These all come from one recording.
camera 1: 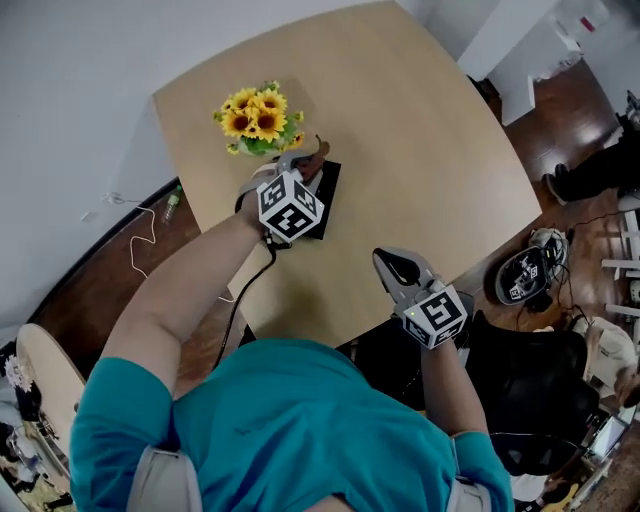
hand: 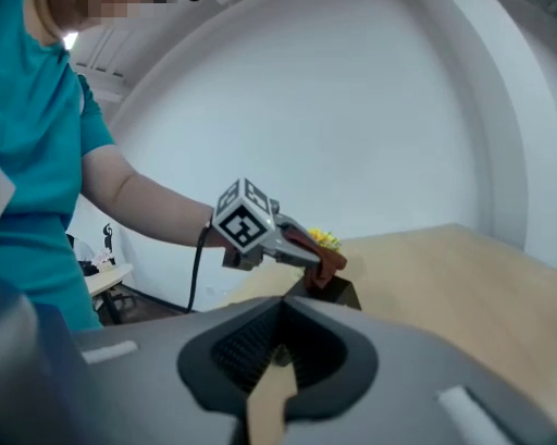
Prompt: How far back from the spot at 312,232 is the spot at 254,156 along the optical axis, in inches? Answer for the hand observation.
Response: 17.5

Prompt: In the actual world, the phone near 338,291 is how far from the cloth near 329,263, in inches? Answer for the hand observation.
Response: 2.2

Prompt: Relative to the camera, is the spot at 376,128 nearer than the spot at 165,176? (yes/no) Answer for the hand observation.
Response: yes

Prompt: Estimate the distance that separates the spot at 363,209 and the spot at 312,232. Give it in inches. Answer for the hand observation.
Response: 18.0

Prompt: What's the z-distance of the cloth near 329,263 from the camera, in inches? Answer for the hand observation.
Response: 12.2

